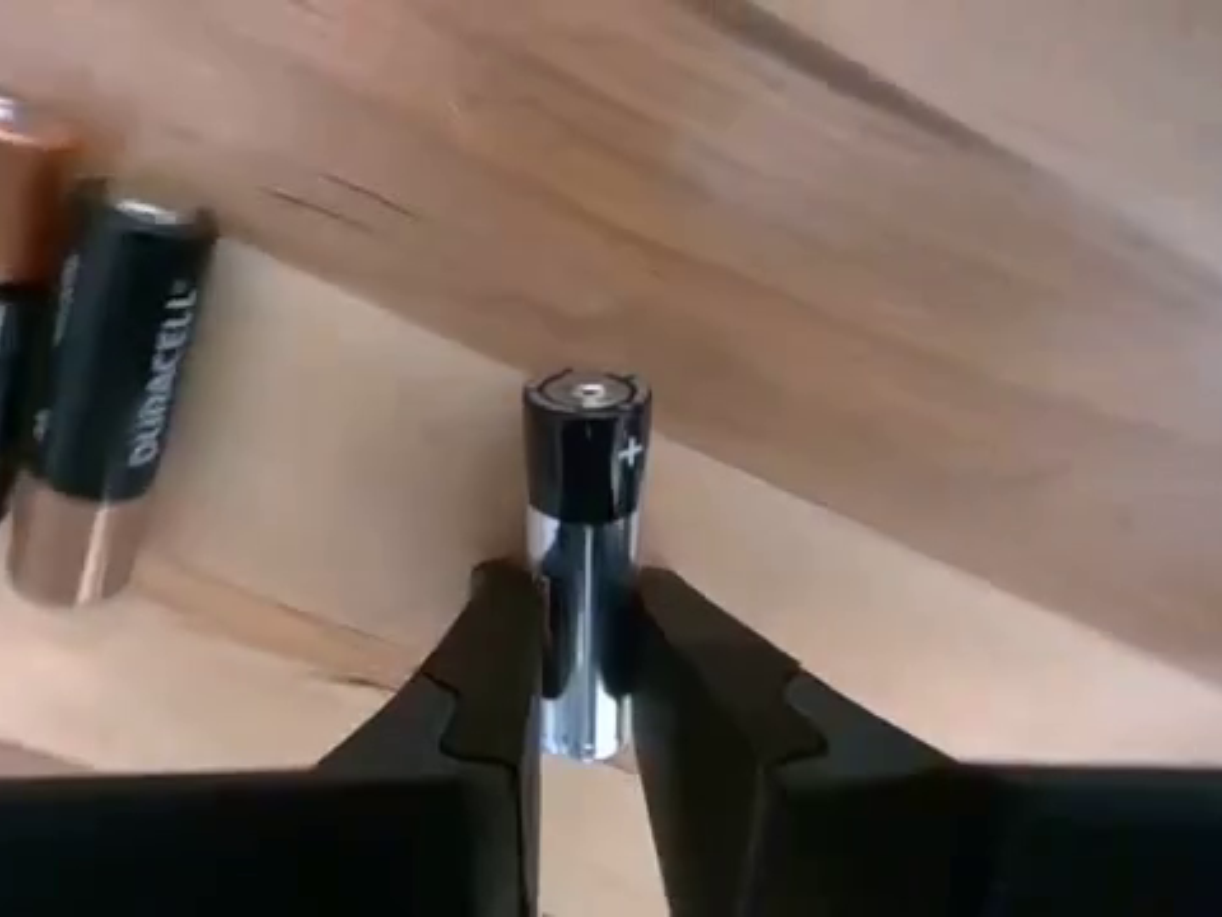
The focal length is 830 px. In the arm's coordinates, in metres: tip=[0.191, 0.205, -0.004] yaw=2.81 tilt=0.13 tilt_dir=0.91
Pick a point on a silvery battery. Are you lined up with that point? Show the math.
Silvery battery: at (584, 574)
Going straight down, the gripper lands at: (596, 599)
Error right in the image ≈ -0.002 m
Error up in the image ≈ 0.010 m
Image right, in the arm's axes = (cos(yaw), sin(yaw)) = (cos(2.81), sin(2.81)) = (-0.946, 0.326)
Image up, in the arm's axes = (-sin(yaw), cos(yaw)) = (-0.326, -0.946)
Move = error right * image right + error up * image up = -0.002 * (-0.946, 0.326) + 0.010 * (-0.326, -0.946) = (-0.001, -0.010) m
Target = tip + move = (0.191, 0.205) + (-0.001, -0.010) = (0.190, 0.195) m
Distance to move = sqrt((-0.001)^2 + (-0.010)^2) = 0.010 m
Lined up (within 0.02 m)? 0.010 < 0.02, so yes
